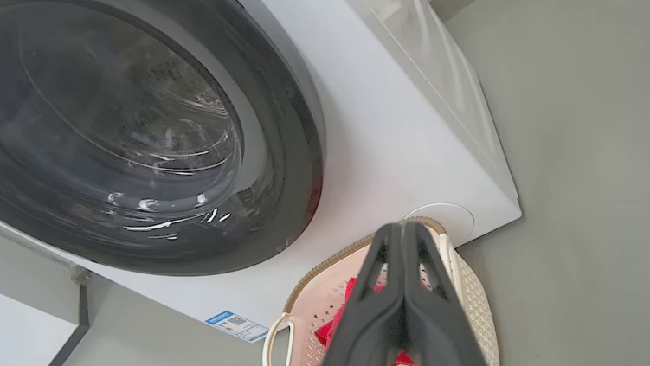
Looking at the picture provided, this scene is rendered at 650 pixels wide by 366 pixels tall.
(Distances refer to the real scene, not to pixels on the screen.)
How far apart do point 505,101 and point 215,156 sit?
1.632 feet

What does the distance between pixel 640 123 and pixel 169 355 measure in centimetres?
112.3

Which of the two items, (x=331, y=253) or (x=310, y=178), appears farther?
(x=331, y=253)

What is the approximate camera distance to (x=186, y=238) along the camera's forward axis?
59.5 centimetres

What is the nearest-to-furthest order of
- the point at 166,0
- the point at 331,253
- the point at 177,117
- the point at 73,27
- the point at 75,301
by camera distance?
the point at 166,0 < the point at 73,27 < the point at 177,117 < the point at 331,253 < the point at 75,301

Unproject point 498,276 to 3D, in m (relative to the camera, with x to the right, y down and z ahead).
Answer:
(0.227, 0.123, 0.540)

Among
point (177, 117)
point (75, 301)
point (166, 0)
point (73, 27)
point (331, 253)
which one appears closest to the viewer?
point (166, 0)

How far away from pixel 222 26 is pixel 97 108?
0.260m

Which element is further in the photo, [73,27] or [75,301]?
[75,301]

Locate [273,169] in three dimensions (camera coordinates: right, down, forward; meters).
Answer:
(-0.057, -0.016, 0.483)

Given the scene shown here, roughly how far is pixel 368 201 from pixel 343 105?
0.148 metres

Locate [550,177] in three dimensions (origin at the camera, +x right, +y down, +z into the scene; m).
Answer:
(0.316, -0.007, 0.563)

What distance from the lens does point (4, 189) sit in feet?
1.845

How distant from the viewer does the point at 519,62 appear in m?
0.756

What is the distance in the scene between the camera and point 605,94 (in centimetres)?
56.9

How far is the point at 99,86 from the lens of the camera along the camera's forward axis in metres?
0.513

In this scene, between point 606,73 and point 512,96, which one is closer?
point 606,73

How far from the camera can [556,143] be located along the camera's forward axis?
0.589 meters

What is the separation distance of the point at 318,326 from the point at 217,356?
1.391 feet

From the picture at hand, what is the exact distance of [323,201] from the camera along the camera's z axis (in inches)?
22.02

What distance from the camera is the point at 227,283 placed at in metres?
0.713

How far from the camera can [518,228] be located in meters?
0.557

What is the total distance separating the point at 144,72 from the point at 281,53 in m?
0.187
